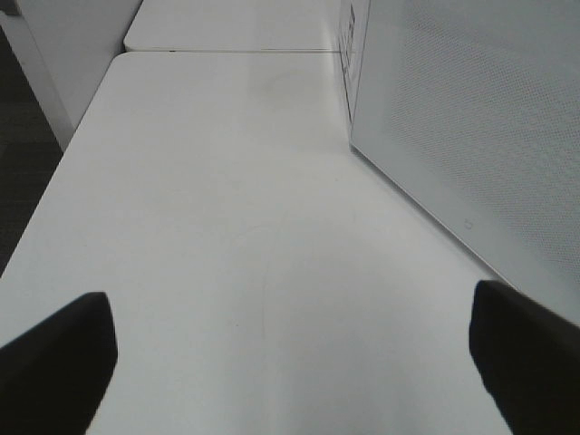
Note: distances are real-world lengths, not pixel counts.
How distant is the spot at 313,147 from the spot at 403,73?
Answer: About 0.169 m.
What's the distance from my viewpoint to the spot at 177,198?
Answer: About 0.496 m.
distance from the spot at 154,188 to the spot at 177,198?
Answer: About 0.032 m.
In this picture, how far from the camera is the spot at 154,188?
Answer: About 0.506 m.
please estimate depth for the spot at 313,147
Answer: About 0.555 m.
Tell me if the spot at 207,296 is beyond 0.25 m from the camera.
Answer: Yes.
How distant is the spot at 207,296 from the spot at 241,326?
Answer: About 0.045 m.
